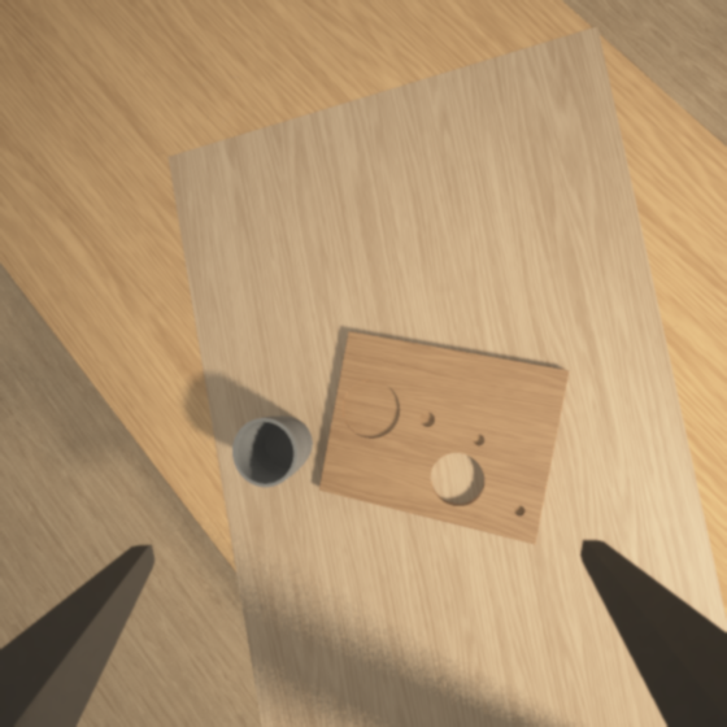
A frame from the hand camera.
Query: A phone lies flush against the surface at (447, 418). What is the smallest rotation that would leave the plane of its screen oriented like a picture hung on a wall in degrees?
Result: 90
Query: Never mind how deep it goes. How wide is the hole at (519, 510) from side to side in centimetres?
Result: 0.8
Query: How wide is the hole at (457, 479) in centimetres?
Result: 4.4
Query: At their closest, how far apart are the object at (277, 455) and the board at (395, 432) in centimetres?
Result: 1.4
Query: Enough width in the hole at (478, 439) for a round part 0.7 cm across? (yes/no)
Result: Yes
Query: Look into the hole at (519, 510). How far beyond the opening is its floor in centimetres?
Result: 0.4
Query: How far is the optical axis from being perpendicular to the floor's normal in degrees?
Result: 79
